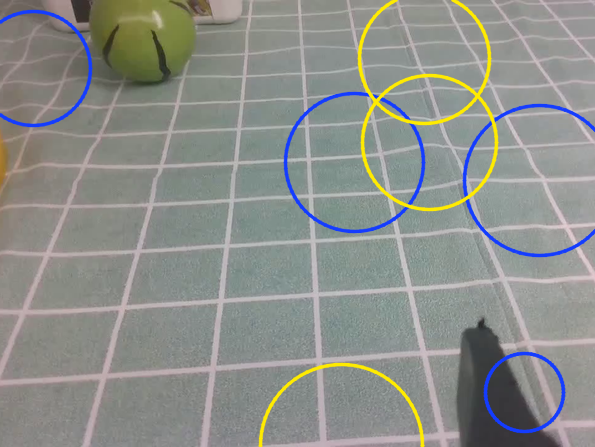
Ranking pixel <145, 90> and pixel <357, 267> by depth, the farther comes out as pixel <145, 90>.
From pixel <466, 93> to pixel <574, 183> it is 5 inches.
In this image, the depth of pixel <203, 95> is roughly 17 inches.
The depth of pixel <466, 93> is 16 inches.
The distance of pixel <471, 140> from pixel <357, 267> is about 5 inches.
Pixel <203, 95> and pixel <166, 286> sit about 8 inches from each other.
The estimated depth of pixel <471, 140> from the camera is 15 inches.
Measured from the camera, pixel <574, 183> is 13 inches away.
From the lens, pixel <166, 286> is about 12 inches away.
